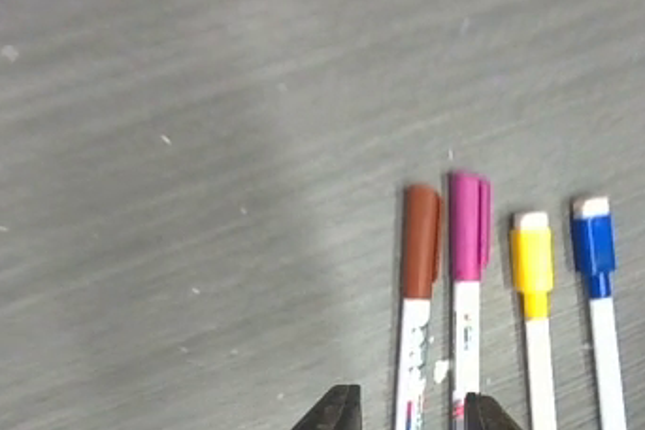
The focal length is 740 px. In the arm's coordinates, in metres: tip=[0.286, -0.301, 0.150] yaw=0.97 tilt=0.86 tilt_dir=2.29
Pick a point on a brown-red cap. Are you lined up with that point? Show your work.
Brown-red cap: at (421, 246)
Spot straight below the gripper: (314, 346)
Gap right in the picture: about 0.037 m
Gap up in the picture: about 0.038 m
Picture right, in the arm's axes = (cos(yaw), sin(yaw)) = (cos(0.97), sin(0.97)) = (0.565, 0.825)
Picture up, in the arm's axes = (-sin(yaw), cos(yaw)) = (-0.825, 0.565)
Move = gap right * picture right + gap up * picture up = 0.037 * (0.565, 0.825) + 0.038 * (-0.825, 0.565) = (-0.010, 0.052) m
Target = tip + move = (0.286, -0.301) + (-0.010, 0.052) = (0.276, -0.249) m
Distance to move = sqrt((-0.010)^2 + 0.052^2) = 0.053 m
Lined up (within 0.02 m)? 0.053 >= 0.02, so no
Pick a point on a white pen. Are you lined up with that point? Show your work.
White pen: at (593, 214)
Spot straight below the gripper: (314, 346)
Gap right in the picture: about 0.105 m
Gap up in the picture: about 0.052 m
Picture right, in the arm's axes = (cos(yaw), sin(yaw)) = (cos(0.97), sin(0.97)) = (0.565, 0.825)
Picture up, in the arm's axes = (-sin(yaw), cos(yaw)) = (-0.825, 0.565)
Move = gap right * picture right + gap up * picture up = 0.105 * (0.565, 0.825) + 0.052 * (-0.825, 0.565) = (0.016, 0.116) m
Target = tip + move = (0.286, -0.301) + (0.016, 0.116) = (0.302, -0.185) m
Distance to move = sqrt(0.016^2 + 0.116^2) = 0.117 m
Lined up (within 0.02 m)? 0.117 >= 0.02, so no
